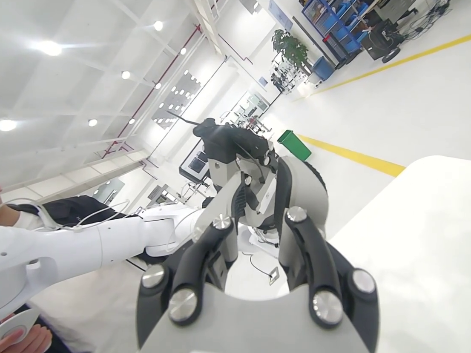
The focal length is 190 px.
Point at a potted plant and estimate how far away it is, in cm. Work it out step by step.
Location: (288, 45)
Endpoints: (273, 35), (307, 60)
Apparent size = sqrt((307 - 273)^2 + (60 - 35)^2) = 42 px
Real size: about 130.7 cm
Distance from the camera = focal length * real size / apparent size = 190 * 130.7 / 42 = 591.3 cm
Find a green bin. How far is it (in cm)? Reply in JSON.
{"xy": [288, 139], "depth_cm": 272.3}
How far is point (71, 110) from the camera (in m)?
6.997
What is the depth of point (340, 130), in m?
2.698
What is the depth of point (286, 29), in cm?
577.0
